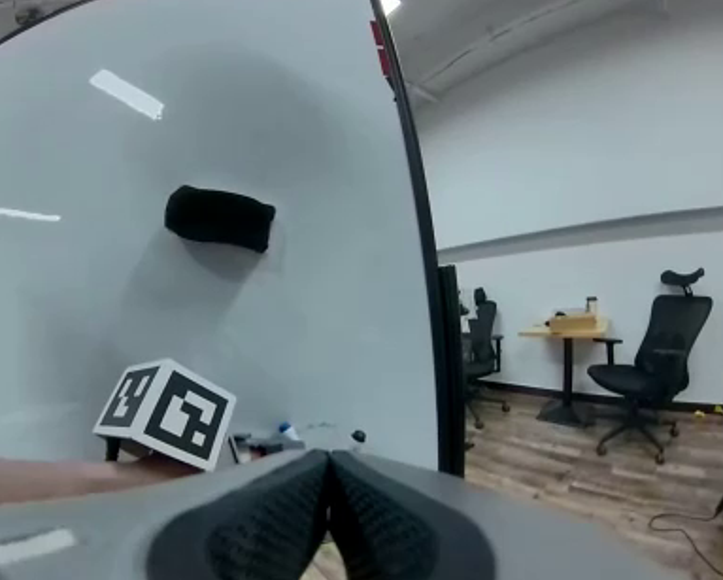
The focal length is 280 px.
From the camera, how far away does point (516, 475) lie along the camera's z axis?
136.4 cm

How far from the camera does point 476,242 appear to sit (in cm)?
274.2

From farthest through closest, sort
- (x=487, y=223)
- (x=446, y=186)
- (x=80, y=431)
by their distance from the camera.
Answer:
(x=446, y=186), (x=487, y=223), (x=80, y=431)

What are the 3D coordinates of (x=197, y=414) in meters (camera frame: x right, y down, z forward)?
(-0.116, 0.089, 0.172)

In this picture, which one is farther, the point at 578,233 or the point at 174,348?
the point at 578,233

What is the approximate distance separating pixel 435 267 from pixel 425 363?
0.418ft

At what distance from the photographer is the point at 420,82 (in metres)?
2.632

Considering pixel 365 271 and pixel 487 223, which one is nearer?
pixel 365 271

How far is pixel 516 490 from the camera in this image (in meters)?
1.245

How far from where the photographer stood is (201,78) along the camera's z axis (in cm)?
30.3

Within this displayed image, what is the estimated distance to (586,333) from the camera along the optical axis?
1.665m

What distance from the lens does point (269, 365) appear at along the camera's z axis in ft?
1.030

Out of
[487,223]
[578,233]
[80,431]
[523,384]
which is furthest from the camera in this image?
[487,223]

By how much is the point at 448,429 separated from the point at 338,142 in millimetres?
415

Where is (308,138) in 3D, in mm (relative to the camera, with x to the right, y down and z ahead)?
(-64, -195, 340)

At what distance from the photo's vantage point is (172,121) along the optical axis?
0.292 m

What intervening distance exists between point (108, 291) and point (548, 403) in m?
2.738

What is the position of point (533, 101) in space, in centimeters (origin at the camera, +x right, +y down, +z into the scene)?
(159.1, -172.1, 218.8)

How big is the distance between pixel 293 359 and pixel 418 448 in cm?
21.5

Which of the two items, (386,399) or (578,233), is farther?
(578,233)

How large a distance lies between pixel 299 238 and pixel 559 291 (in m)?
2.558

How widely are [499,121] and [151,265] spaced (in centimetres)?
312.7

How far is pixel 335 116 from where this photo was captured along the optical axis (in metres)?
0.351
